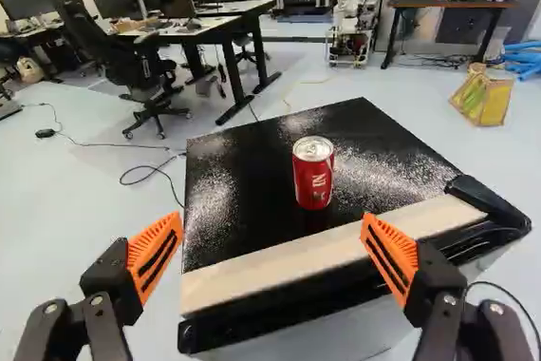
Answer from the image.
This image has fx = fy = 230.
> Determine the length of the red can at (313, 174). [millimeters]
I'd say 115 mm.
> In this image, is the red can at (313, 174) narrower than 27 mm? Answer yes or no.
no
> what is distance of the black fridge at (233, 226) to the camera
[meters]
Around 0.358 m.
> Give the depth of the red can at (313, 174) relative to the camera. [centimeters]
30.8 cm, roughly.
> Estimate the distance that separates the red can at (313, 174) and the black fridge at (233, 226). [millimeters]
Roughly 151 mm in a straight line.
